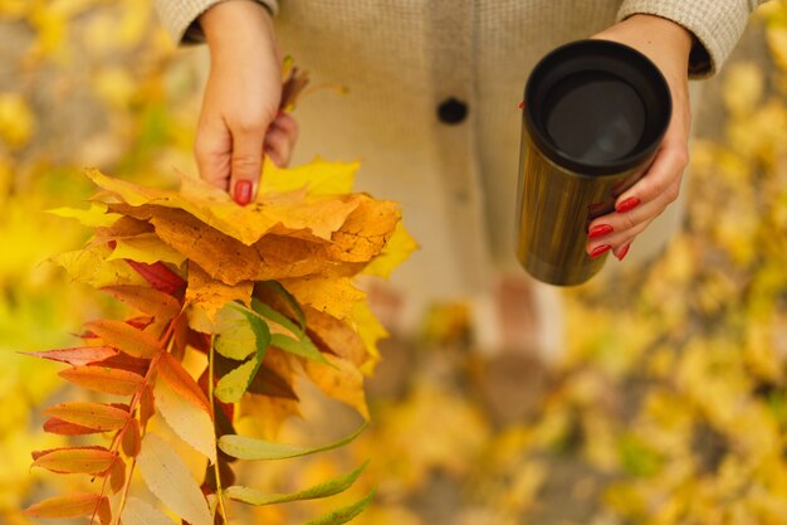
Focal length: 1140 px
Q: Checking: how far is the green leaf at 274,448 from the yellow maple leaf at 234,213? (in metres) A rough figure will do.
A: approx 0.15 metres
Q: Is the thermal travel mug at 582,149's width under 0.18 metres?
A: yes
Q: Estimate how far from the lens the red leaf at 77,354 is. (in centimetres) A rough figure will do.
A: Roughly 65 centimetres.
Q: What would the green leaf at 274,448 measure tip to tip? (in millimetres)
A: Somewhere around 83 millimetres.
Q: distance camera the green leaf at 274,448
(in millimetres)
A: Close to 638 millimetres.
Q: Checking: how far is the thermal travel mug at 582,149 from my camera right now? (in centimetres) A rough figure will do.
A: The camera is 65 centimetres from the thermal travel mug at 582,149.
